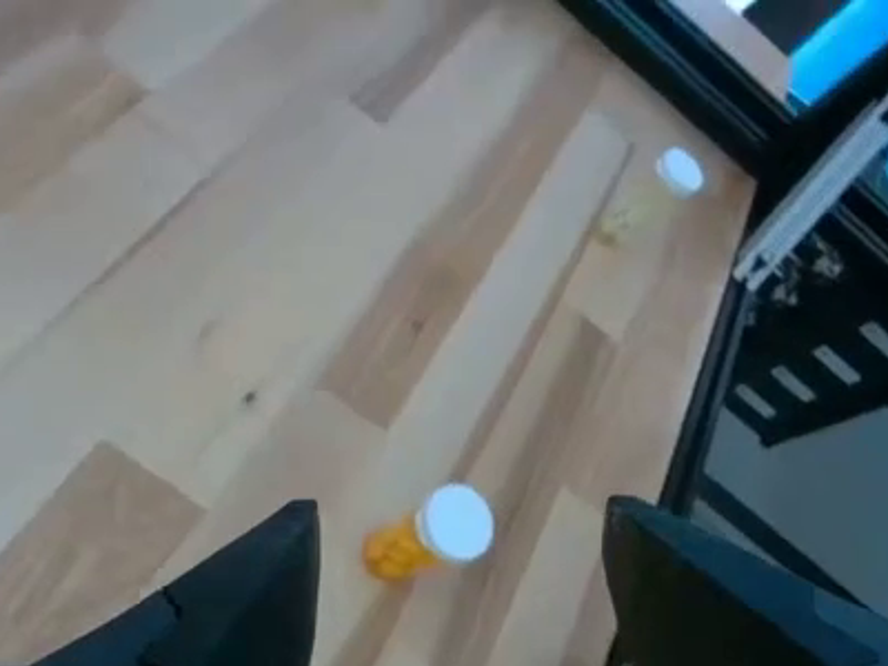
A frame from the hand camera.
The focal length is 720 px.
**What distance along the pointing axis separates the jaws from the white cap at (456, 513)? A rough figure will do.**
About 5 inches.

